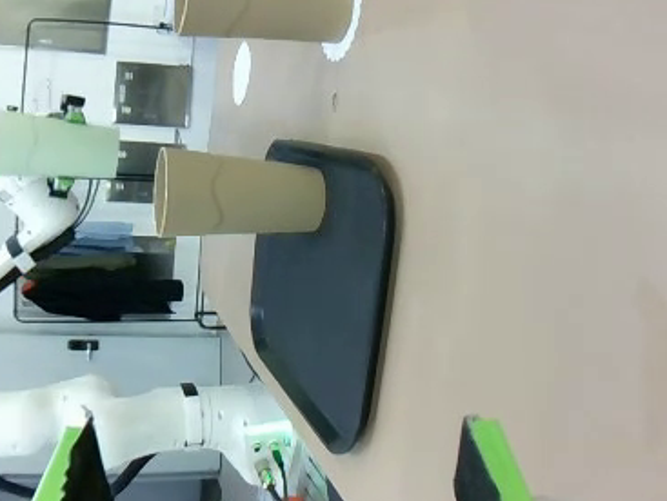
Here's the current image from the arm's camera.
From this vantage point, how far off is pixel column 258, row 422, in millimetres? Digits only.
1064
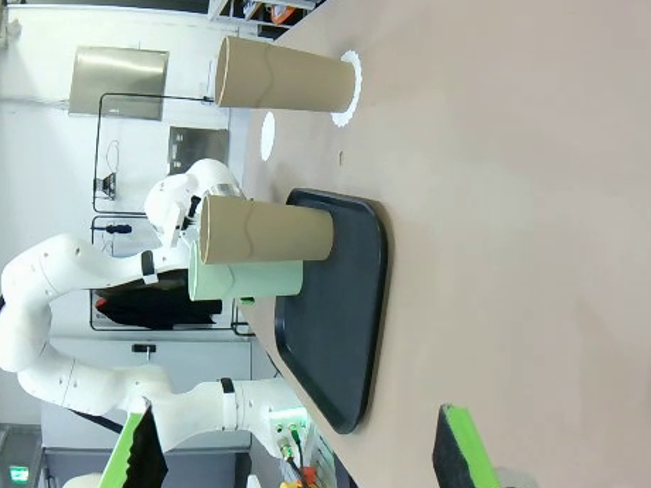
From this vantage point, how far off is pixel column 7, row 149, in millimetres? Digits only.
3581
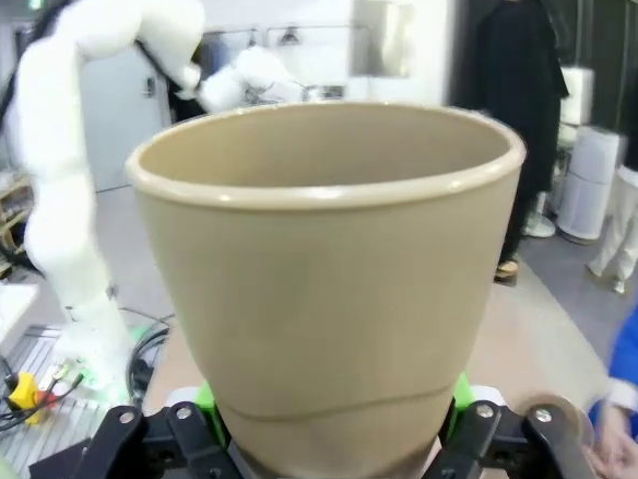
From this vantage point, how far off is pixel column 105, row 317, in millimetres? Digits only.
657
